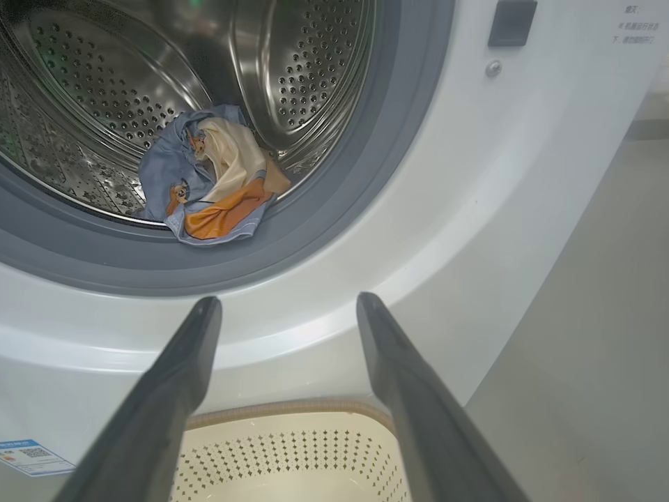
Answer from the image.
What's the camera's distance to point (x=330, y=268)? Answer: 25.9 centimetres
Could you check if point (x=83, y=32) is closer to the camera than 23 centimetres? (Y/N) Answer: N
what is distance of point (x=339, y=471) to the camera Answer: 39.0 centimetres
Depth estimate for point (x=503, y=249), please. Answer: 26.2 centimetres
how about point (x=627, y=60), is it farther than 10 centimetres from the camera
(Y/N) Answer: Y
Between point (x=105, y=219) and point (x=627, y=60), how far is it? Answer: 35.9 centimetres
